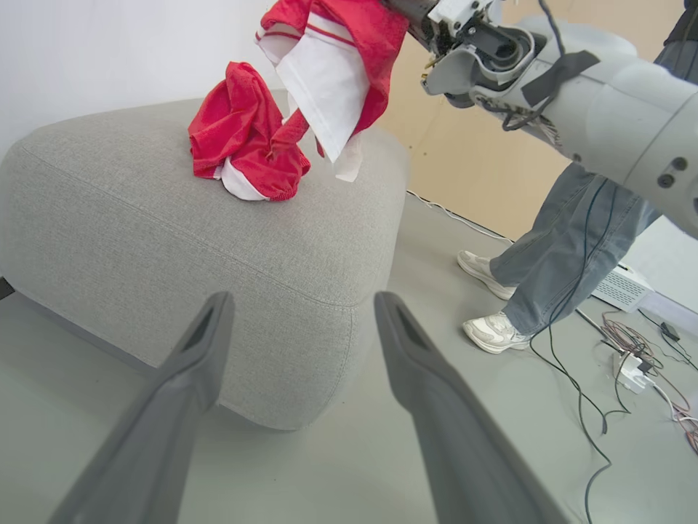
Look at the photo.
I need to know which of the spot at pixel (438, 107) and the spot at pixel (73, 35) is farther from the camera.
spot at pixel (438, 107)
The spot at pixel (163, 132) and the spot at pixel (617, 326): which of them is farther from the lens?
spot at pixel (617, 326)
So how far away from us is the spot at pixel (539, 339) in this picture (centimeters)? Digits only.
122.8
How far is the spot at pixel (363, 213) from where the picture was taken (centimeters)? Digits only.
56.4
Measure the straight-line distance from the spot at pixel (438, 107) to the spot at pixel (539, 339). Use centimeters. Digits only.
104.8
Quick one: depth of the spot at pixel (303, 500) (centimeters)? Digits only.
52.3
In the actual world, the spot at pixel (163, 132) is how far from the spot at pixel (617, 326) (centimeters)? Digits only.
184.9
Estimate the real-world distance between the spot at pixel (73, 35) and the spot at pixel (363, 213). Use centimeters. Digits only.
49.1
